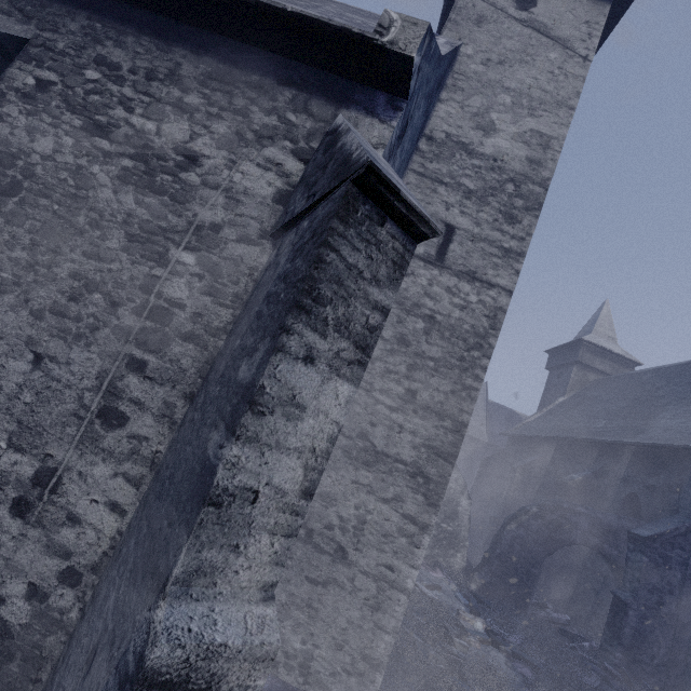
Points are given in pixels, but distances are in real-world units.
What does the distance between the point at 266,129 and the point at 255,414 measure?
10.9 feet

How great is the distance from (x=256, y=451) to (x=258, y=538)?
0.48 m

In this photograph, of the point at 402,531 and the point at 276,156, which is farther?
the point at 402,531

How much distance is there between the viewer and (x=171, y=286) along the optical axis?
3309 millimetres

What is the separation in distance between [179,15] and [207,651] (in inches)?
230

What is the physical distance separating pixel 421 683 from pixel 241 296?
21.9ft

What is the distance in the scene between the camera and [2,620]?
268 centimetres

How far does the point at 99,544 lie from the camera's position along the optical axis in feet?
9.20

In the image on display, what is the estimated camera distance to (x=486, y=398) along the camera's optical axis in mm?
35219

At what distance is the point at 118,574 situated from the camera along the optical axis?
93.8 inches

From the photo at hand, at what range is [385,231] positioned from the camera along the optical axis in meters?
2.22

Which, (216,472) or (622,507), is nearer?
(216,472)

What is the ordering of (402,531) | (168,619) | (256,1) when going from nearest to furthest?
(168,619), (256,1), (402,531)

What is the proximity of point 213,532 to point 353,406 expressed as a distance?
3826mm

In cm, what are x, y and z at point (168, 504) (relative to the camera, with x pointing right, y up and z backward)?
(-112, -101, -219)

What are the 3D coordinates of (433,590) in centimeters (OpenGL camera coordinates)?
(261, -726, -1026)

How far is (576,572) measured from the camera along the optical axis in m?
13.8

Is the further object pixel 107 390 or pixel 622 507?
pixel 622 507

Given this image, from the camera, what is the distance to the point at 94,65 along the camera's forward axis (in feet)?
12.8

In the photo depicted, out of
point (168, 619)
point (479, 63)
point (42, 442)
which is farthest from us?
point (479, 63)

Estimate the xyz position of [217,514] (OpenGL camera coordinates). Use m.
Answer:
(-0.63, -0.84, -1.71)

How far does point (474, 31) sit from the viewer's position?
7.10 meters

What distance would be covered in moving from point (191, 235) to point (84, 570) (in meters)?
3.01
